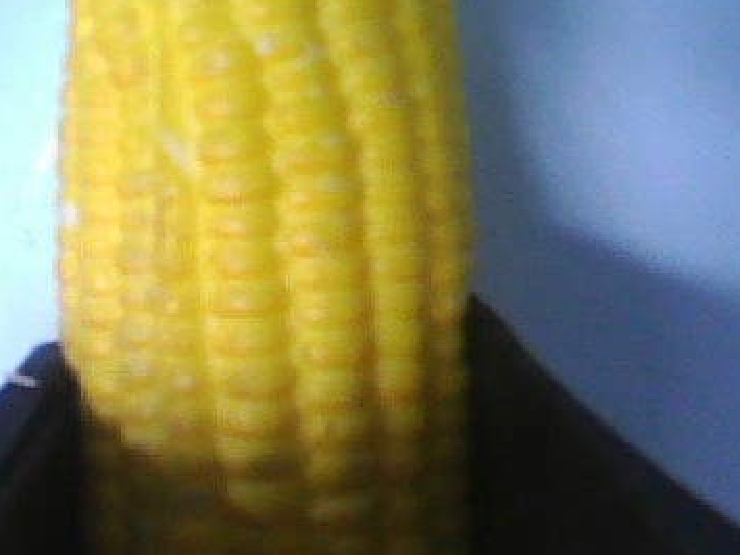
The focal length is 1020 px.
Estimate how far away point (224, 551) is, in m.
0.10
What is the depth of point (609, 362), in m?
0.14
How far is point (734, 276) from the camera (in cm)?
13.8
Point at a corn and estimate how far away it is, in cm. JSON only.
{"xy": [265, 236], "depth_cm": 10.6}
